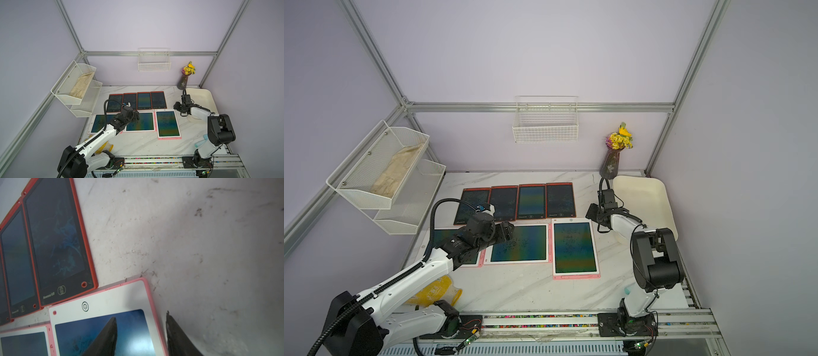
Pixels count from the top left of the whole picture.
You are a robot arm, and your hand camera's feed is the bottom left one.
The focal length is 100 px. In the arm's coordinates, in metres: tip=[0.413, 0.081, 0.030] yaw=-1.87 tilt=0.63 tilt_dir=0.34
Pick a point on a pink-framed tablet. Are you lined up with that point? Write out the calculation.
Pink-framed tablet: at (107, 299)
Spot straight below the gripper: (145, 315)
Error right in the image ≈ -0.052 m
Error up in the image ≈ 0.010 m
Image right, in the arm's axes = (cos(yaw), sin(yaw)) = (cos(-1.87), sin(-1.87)) = (-0.295, -0.956)
Image up, in the arm's axes = (-sin(yaw), cos(yaw)) = (0.956, -0.295)
Move = error right × image right + error up × image up = -0.052 × (-0.295, -0.956) + 0.010 × (0.956, -0.295) = (0.025, 0.047) m
New position = tip + move = (0.413, 0.081) + (0.025, 0.047) = (0.438, 0.128) m
Distance to move = √(0.025² + 0.047²) = 0.053 m
Lined up (within 0.02 m)? 0.053 ≥ 0.02, so no
